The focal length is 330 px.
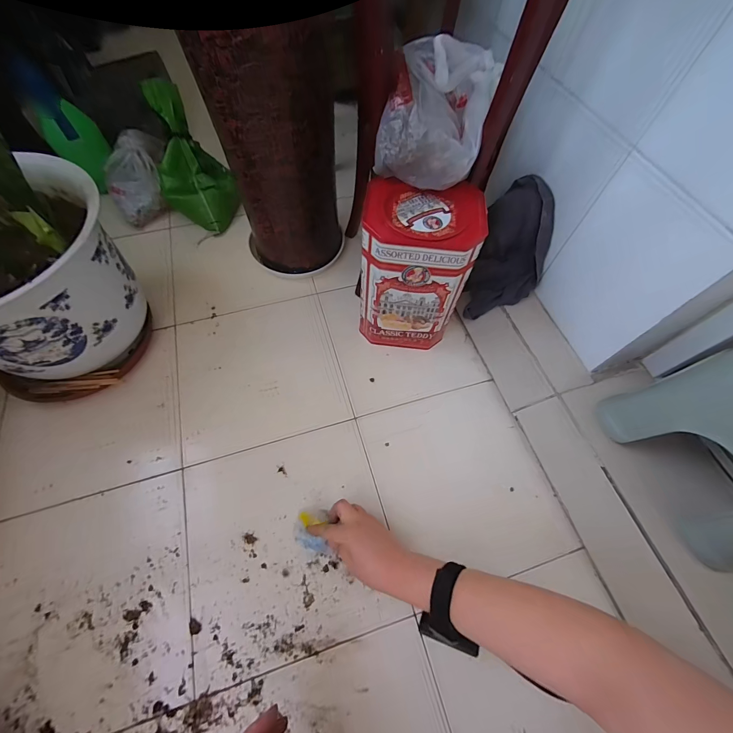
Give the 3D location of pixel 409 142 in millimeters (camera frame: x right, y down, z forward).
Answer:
(56, -296, 432)

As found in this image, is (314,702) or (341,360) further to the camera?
(341,360)

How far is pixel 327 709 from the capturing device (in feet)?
1.370

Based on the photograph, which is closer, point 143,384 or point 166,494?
point 166,494

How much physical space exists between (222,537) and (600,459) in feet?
2.009

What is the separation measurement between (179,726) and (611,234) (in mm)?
906

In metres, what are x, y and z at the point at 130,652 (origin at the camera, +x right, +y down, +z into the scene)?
(-0.313, 0.379, 0.435)

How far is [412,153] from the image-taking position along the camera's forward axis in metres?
0.440

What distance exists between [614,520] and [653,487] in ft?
0.267

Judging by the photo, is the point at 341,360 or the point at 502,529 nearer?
the point at 502,529

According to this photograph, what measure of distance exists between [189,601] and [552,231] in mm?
846

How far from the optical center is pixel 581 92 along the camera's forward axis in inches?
19.76

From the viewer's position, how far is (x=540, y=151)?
1.942 feet

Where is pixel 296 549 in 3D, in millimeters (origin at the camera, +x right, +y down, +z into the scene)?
(-105, 277, 495)

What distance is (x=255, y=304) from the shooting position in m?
0.716

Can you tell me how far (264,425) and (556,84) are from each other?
746 millimetres

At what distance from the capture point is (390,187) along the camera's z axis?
1.649 ft

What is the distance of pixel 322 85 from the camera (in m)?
0.476

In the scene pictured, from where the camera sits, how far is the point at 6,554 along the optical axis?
1.595 feet

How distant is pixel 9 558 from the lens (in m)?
0.483

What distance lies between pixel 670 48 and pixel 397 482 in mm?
669
